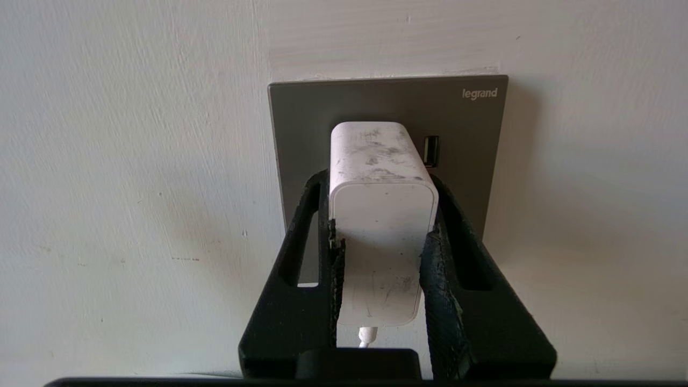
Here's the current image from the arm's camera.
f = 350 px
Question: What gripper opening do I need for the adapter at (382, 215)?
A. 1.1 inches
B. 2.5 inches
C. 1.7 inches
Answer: A. 1.1 inches

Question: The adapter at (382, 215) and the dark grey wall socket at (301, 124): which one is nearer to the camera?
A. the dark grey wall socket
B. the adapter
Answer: B. the adapter

